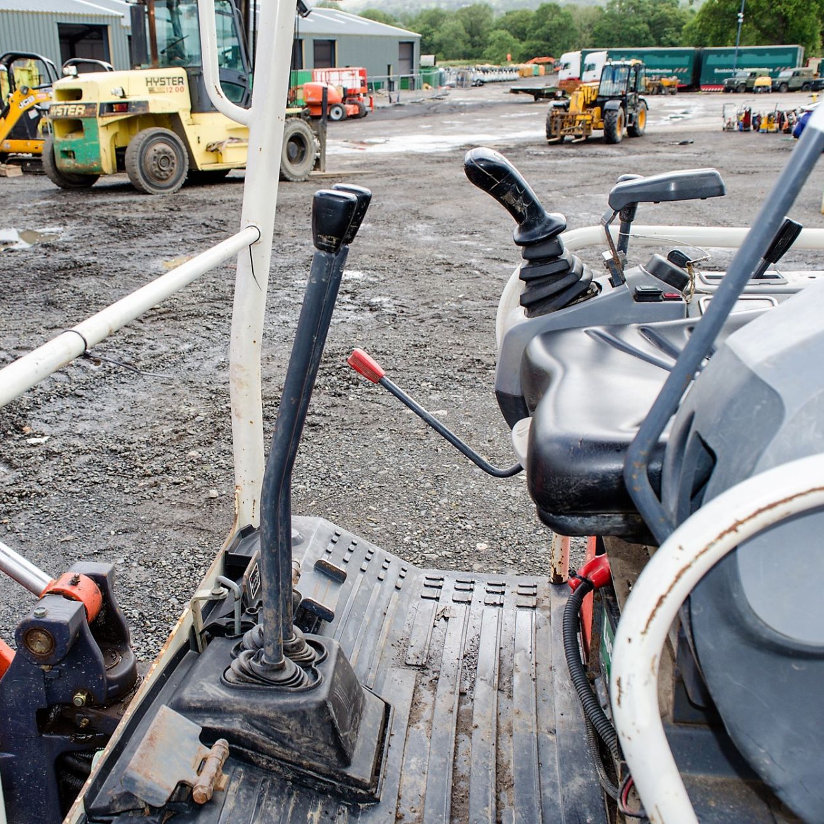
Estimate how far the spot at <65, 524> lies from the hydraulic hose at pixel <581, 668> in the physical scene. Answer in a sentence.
I'd say 1.51 m.
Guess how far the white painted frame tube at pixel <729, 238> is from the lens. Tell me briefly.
Maybe 1.97 m.
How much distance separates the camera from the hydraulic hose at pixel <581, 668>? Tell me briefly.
Roughly 1.56 m from the viewpoint.
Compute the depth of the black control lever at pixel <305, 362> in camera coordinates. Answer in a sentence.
The depth is 1.25 m.
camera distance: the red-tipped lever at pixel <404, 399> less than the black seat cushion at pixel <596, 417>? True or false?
false
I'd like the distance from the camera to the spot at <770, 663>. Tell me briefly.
About 1.11 m.
